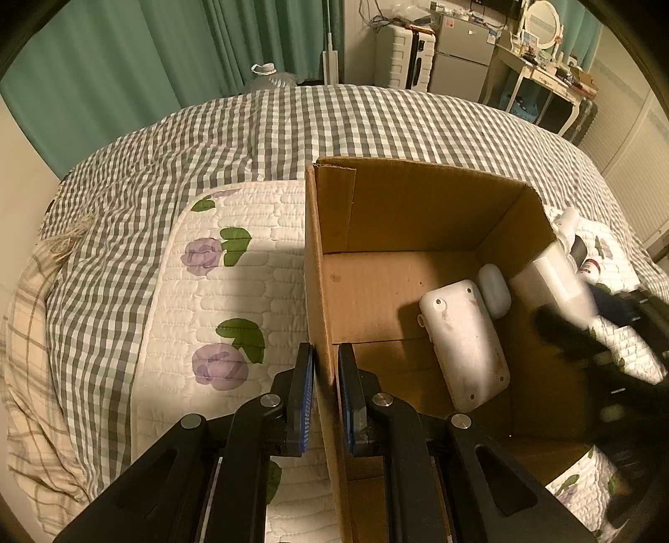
- Could you figure out which of point (332, 191) and point (495, 125) is farther away?
1. point (332, 191)
2. point (495, 125)
- 2
- Can you tell how far point (348, 72) is from the camera?
1. 166.2 cm
2. 259.9 cm
3. 106.2 cm
- 1
- Tell me the distance from the camera to point (197, 164).
1. 35.3 cm
2. 20.9 cm
3. 12.4 cm
- 1
- I need to know which is nearer the camera, point (507, 339) or point (190, 260).
1. point (190, 260)
2. point (507, 339)
- 2
- Tell me how far into the scene point (139, 165) sits, measured from the camera.
1. 59.3 cm
2. 36.5 cm
- 2
- Give the 3D distance separating point (332, 191) and point (190, 260).
1. 10.3 cm
2. 15.2 cm
- 2
